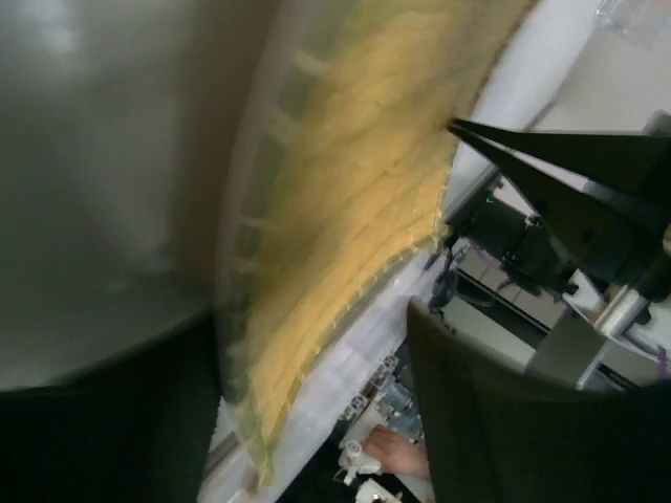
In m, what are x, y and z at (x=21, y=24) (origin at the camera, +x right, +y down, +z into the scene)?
(-0.040, -0.029, 0.052)

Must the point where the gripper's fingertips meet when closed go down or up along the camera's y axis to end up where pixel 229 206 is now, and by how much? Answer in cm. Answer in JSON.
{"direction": "up", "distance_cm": 2.9}

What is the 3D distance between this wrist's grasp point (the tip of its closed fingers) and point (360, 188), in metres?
0.047

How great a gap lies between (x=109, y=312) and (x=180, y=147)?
0.143 ft

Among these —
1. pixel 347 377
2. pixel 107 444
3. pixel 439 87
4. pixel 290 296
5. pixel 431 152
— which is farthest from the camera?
pixel 347 377

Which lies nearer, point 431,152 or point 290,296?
point 290,296

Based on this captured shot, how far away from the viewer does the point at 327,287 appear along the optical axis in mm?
180

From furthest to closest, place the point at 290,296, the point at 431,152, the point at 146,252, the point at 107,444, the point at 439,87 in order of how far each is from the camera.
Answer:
the point at 431,152 > the point at 439,87 > the point at 290,296 > the point at 146,252 > the point at 107,444

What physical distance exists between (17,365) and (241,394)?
6.6 centimetres

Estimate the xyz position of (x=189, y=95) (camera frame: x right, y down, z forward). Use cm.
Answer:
(-2.8, -3.1, 7.9)

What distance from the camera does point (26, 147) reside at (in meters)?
0.061

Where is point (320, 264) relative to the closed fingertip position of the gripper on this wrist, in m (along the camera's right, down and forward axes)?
(0.000, -0.013, 0.012)

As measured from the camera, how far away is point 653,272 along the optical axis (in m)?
0.139

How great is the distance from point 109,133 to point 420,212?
211mm

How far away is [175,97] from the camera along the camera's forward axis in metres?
0.076

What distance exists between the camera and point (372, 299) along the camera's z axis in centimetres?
35.4

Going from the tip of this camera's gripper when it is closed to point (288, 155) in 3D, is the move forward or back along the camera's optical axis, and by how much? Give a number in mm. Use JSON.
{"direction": "back", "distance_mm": 41}

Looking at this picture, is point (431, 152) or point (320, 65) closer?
point (320, 65)

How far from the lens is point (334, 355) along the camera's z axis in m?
0.371

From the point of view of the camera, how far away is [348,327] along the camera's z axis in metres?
0.344

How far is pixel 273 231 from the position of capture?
0.119 metres

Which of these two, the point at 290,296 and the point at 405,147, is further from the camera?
the point at 405,147

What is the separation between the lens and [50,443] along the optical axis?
0.053m

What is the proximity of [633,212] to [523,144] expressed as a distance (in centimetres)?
6.2

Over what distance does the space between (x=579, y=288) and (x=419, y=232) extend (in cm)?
25.7

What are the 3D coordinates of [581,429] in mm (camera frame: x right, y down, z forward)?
(28, 20, 46)

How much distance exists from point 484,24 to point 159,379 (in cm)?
18.2
